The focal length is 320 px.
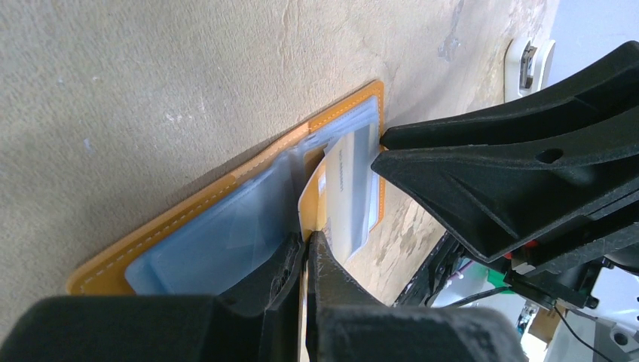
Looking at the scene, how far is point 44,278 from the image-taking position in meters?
0.087

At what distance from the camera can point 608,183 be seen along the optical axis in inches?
4.88

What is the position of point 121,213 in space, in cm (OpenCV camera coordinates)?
(-6.1, 0.9, 9.6)

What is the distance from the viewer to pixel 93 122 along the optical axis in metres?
0.083

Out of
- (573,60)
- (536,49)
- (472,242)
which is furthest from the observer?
(573,60)

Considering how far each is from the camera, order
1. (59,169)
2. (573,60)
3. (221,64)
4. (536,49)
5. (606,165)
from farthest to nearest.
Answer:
1. (573,60)
2. (536,49)
3. (606,165)
4. (221,64)
5. (59,169)

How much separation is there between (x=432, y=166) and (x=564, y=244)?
7.0 centimetres

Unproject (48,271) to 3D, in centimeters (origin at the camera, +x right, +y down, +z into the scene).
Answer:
(-7.5, 2.4, 8.7)

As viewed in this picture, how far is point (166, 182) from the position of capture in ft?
0.339

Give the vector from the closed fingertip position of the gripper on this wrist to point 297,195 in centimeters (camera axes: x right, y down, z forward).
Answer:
(-0.5, -2.0, 0.3)

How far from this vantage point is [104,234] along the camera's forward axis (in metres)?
0.094

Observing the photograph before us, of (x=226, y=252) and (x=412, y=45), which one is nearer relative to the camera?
(x=226, y=252)

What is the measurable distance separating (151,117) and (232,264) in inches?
2.61

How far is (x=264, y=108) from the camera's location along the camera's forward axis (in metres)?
0.123

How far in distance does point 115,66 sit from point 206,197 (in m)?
0.050

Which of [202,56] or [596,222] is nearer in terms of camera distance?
[202,56]

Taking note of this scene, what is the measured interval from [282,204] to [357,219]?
7.1 centimetres

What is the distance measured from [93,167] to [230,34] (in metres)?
0.056

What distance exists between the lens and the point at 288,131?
137 mm

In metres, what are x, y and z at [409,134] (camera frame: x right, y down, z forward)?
(0.048, -0.028, 0.184)

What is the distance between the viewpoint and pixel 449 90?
256 mm

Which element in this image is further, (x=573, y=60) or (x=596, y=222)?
(x=573, y=60)

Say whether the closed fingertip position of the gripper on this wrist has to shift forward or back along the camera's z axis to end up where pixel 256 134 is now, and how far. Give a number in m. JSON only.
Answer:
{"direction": "back", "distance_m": 0.024}

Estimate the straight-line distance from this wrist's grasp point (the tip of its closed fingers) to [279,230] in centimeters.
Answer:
1.4

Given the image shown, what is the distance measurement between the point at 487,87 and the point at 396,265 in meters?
0.204

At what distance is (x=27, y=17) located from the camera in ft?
0.222

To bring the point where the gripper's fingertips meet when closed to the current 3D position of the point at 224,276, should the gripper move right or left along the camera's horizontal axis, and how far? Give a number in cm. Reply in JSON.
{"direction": "left", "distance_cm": 3.3}
